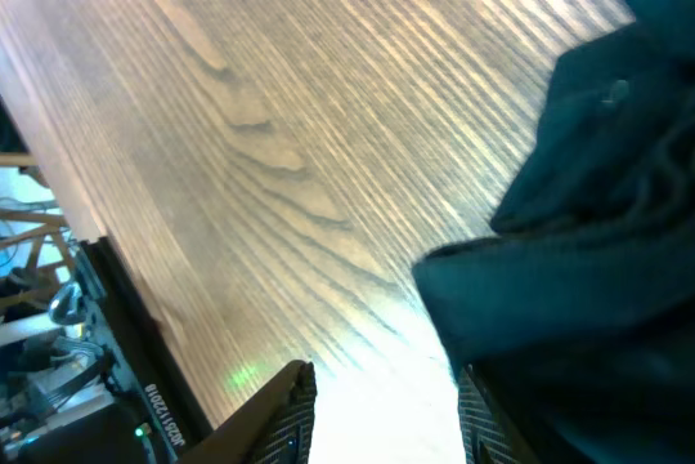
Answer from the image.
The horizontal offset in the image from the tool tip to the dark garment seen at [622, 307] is 2.3 inches to the right.
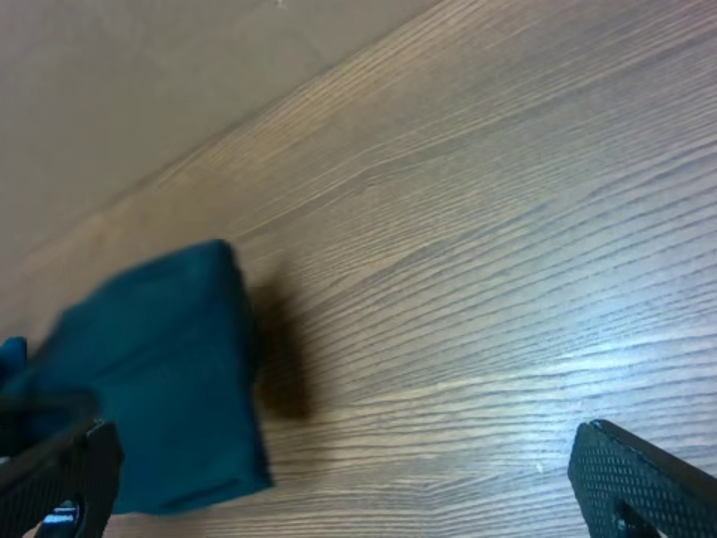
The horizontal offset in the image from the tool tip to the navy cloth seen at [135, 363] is 6.4 inches to the left.
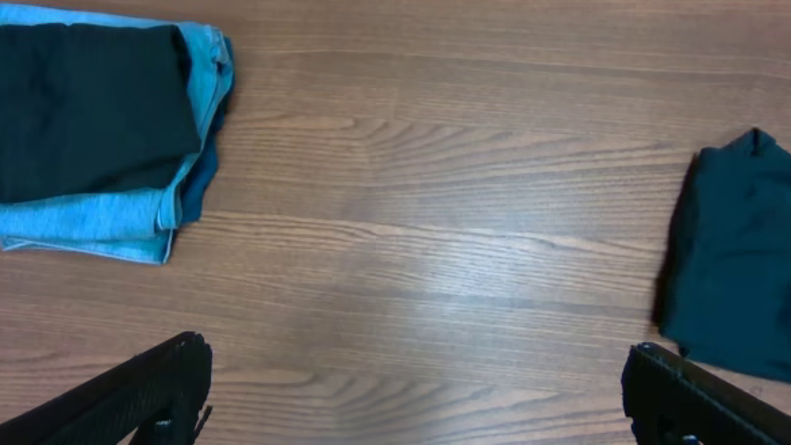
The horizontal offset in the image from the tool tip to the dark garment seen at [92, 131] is 11.7 inches to the left.
